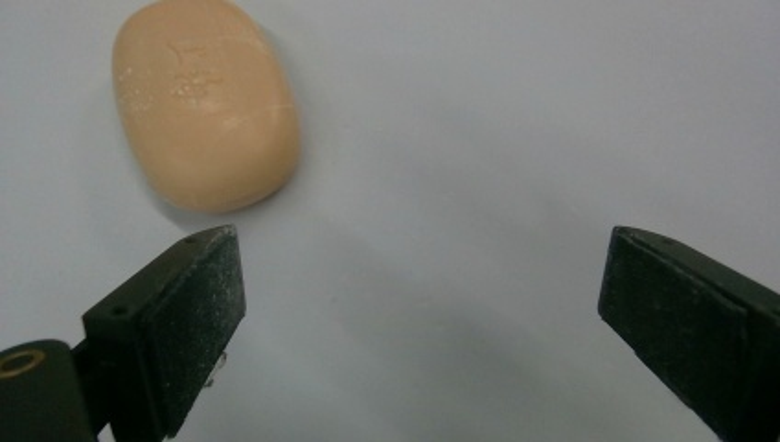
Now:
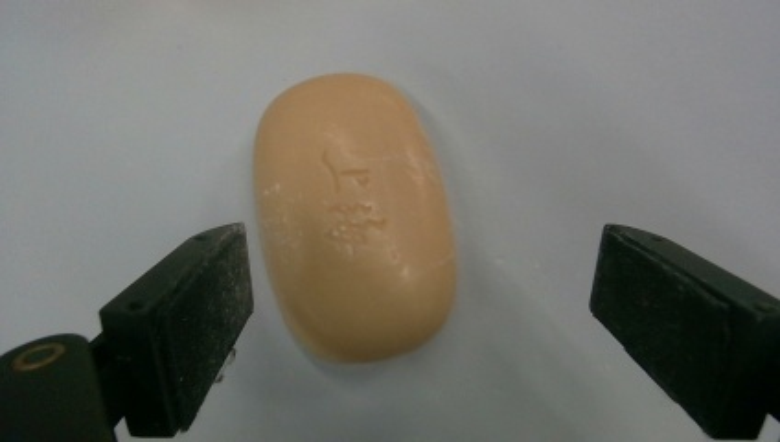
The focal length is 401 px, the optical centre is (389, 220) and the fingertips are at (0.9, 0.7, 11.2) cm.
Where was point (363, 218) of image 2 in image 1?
[204, 79]
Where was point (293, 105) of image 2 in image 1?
[142, 15]
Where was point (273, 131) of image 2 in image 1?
[126, 35]
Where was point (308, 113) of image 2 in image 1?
[154, 17]
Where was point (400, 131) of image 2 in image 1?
[232, 21]
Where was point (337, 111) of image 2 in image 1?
[178, 12]
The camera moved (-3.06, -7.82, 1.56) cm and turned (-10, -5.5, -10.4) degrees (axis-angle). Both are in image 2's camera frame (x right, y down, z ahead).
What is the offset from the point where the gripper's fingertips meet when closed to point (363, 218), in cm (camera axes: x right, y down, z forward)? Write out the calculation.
Same point in image 1: (204, 79)
Lens distortion: small
With the camera's turn undone = (204, 79) rotated by (10, 5.5, 10.4) degrees = (271, -29)
Disparity in y = -29 - 218 = -247 px
Pixels from centre = -29 - 220 = -249 px
Depth = (focal length × move down - pixels from centre × move ahead) / disparity = (401 × (-7.82) - (-249) × 1.56) / (-247) = (-3135.82 - (-388.44)) / (-247) = -2747.38 / (-247) = 11.1 cm
Right of the camera = (x - centre x) × depth / focal length = (363 - 389) × 11.1 / 401 = -0.7 cm
Down from the camera = (y - centre y) × depth / focal length = (218 - 220) × 11.1 / 401 = -0.1 cm
From the fingertips = (right, down, depth) - fingertips = (-0.7, -0.1, 11.1) - (0.9, 0.7, 11.2) = (-1.6, -0.8, -0.1) cm
Between the fingers? yes
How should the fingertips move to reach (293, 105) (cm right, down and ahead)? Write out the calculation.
Same point in image 1: (142, 15)
Lens distortion: small
With the camera's turn undone = (142, 15) rotated by (10, 5.5, 10.4) degrees = (216, -112)
Disparity in y = -112 - 105 = -217 px
Pixels from centre = -112 - 220 = -332 px
Depth = (focal length × move down - pixels from centre × move ahead) / disparity = (401 × (-7.82) - (-332) × 1.56) / (-217) = (-3135.82 - (-517.92)) / (-217) = -2617.9 / (-217) = 12.1 cm
Right of the camera = (x - centre x) × depth / focal length = (293 - 389) × 12.1 / 401 = -2.9 cm
Down from the camera = (y - centre y) × depth / focal length = (105 - 220) × 12.1 / 401 = -3.5 cm
From the fingertips = (right, down, depth) - fingertips = (-2.9, -3.5, 12.1) - (0.9, 0.7, 11.2) = (-3.8, -4.2, 0.9) cm
Between the fingers? no
